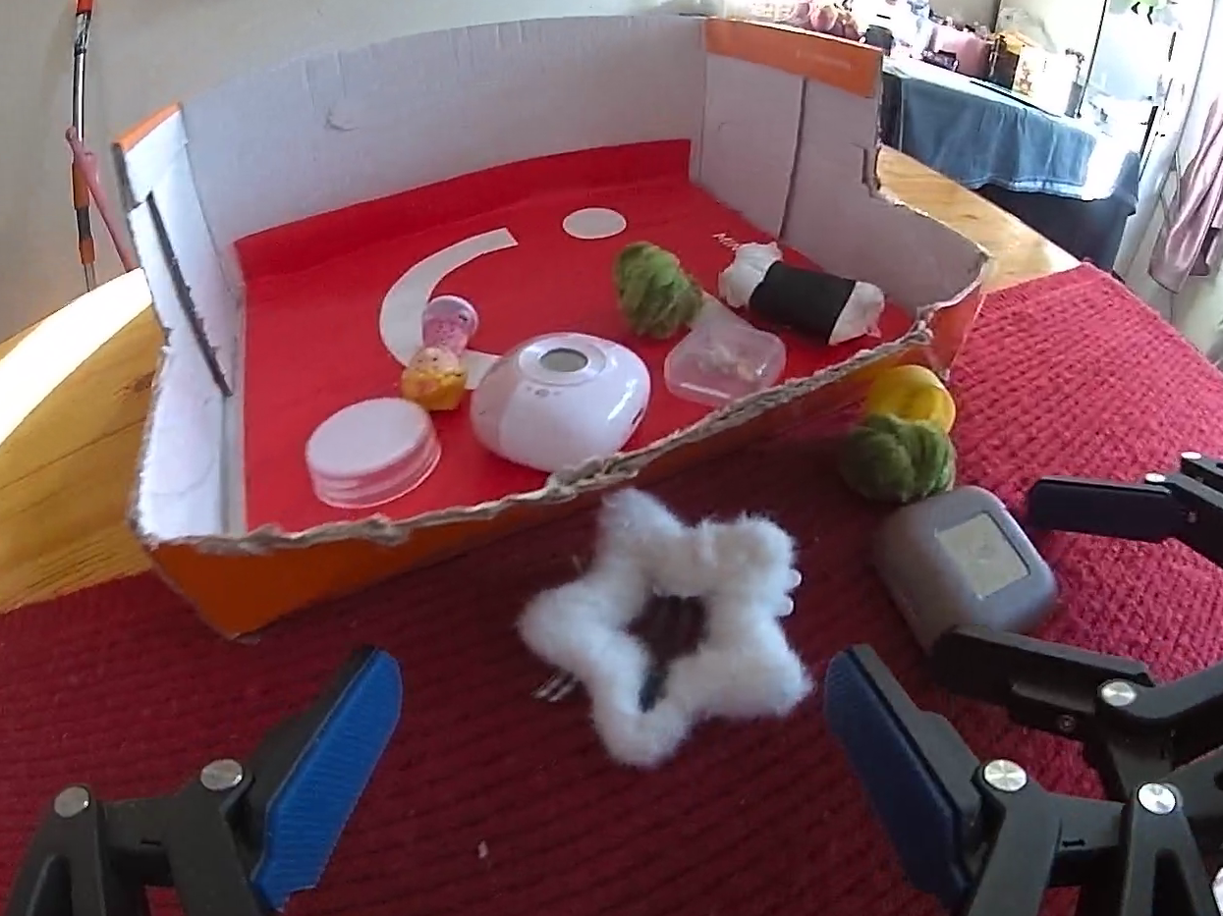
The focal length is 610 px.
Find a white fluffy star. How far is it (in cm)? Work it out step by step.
Location: (738, 567)
Edge pixels: (550, 662), (793, 567)
Apparent span = √((793 − 550)² + (662 − 567)²) = 261 px
True span ≈ 5.9 cm
Distance from the camera = focal length × true span ÷ apparent span = 610 × 5.9 ÷ 261 = 13.8 cm
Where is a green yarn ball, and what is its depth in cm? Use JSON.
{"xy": [656, 293], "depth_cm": 20.9}
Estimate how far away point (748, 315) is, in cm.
22.7
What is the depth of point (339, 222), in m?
0.256
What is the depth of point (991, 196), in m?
0.942
